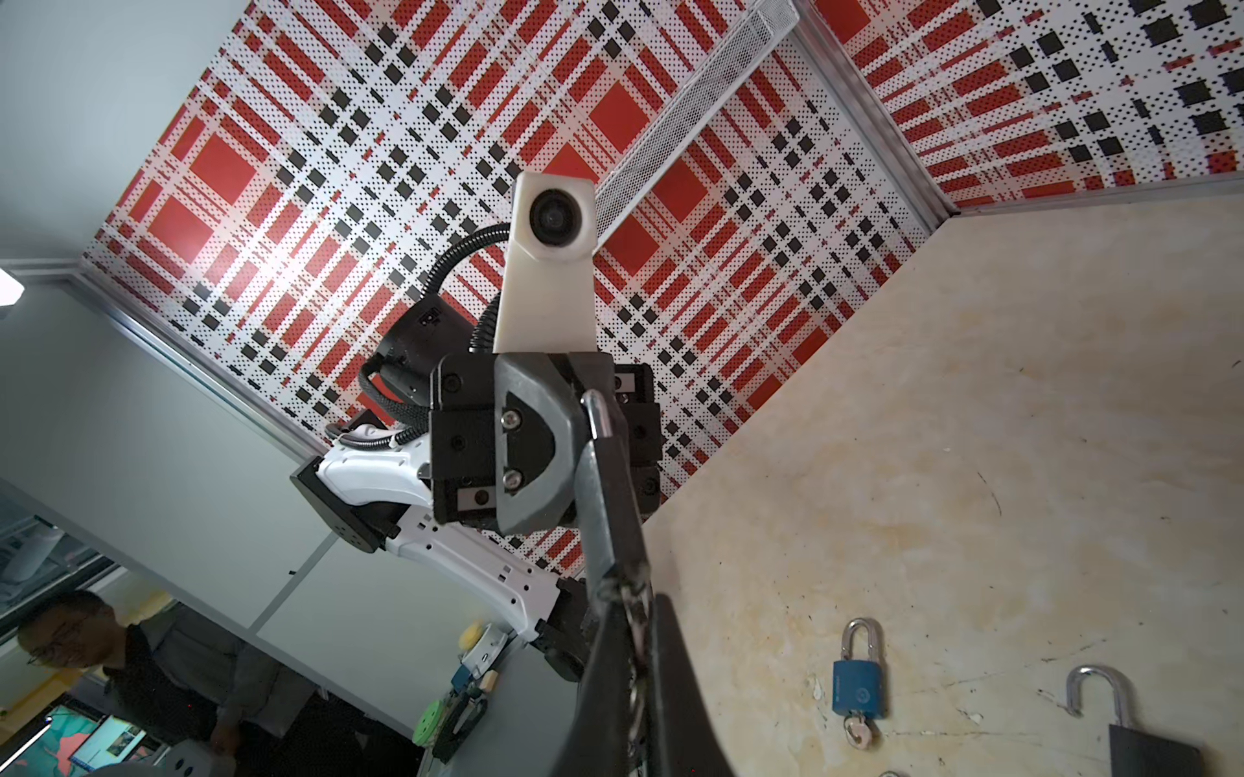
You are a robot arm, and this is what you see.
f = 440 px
I'm curious how wide the blue padlock at (857, 675) is. Use a full sentence.
In reality, the blue padlock at (857, 675) is 1.4 inches wide.
